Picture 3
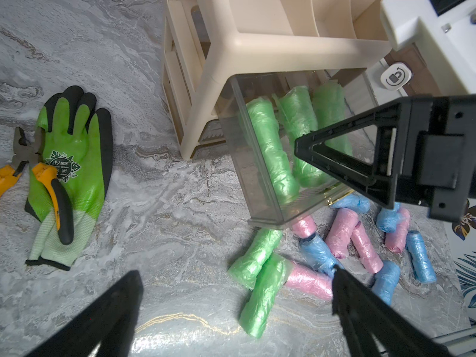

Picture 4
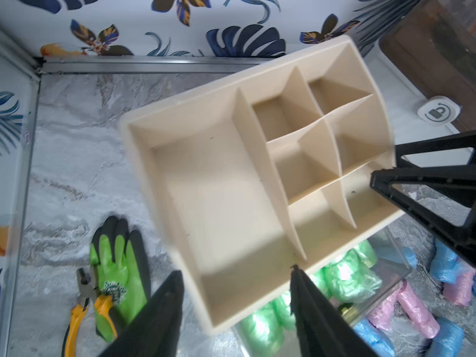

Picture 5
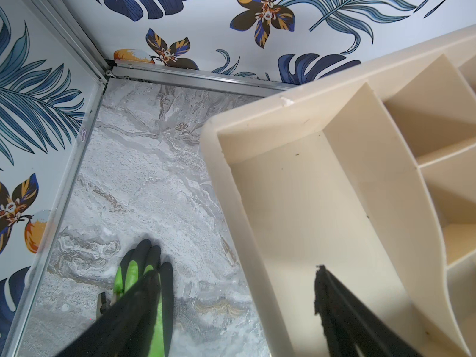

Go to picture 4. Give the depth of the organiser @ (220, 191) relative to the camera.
About 18.6 cm.
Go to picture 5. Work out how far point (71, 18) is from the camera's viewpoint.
About 33.9 cm.
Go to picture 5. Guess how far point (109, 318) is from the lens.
About 7.0 cm.
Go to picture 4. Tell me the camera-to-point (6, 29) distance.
About 37.1 cm.
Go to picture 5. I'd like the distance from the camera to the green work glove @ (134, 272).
About 31.6 cm.
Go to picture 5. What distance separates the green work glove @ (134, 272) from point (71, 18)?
About 42.1 cm.
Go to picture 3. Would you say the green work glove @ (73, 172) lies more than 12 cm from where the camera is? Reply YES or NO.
YES.
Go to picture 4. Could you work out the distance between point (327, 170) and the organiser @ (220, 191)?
About 10.0 cm.
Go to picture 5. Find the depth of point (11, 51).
About 28.1 cm.
